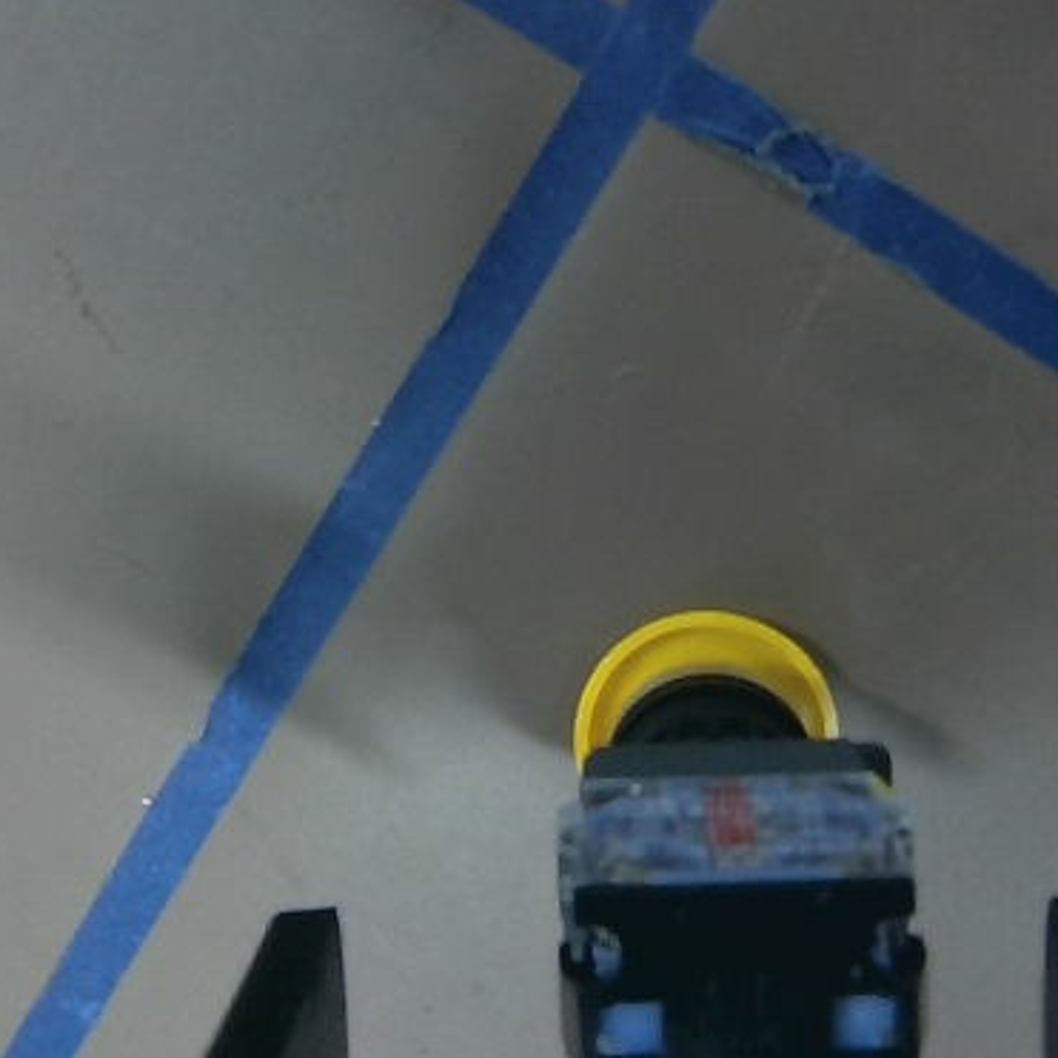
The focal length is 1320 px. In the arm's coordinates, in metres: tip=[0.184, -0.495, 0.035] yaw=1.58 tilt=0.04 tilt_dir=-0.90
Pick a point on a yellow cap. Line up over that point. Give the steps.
Yellow cap: at (694, 640)
Spot straight below the gripper: (686, 947)
Gap right in the image: about 0.002 m
Gap up in the image: about 0.028 m
Image right, in the arm's axes = (cos(yaw), sin(yaw)) = (cos(1.58), sin(1.58)) = (-0.009, 1.000)
Image up, in the arm's axes = (-sin(yaw), cos(yaw)) = (-1.000, -0.009)
Move = gap right * image right + gap up * image up = 0.002 * (-0.009, 1.000) + 0.028 * (-1.000, -0.009) = (-0.028, 0.002) m
Target = tip + move = (0.184, -0.495) + (-0.028, 0.002) = (0.156, -0.493) m
Length of the move = sqrt((-0.028)^2 + 0.002^2) = 0.028 m
Lined up before the move (within 0.02 m)? 0.028 >= 0.02, so no
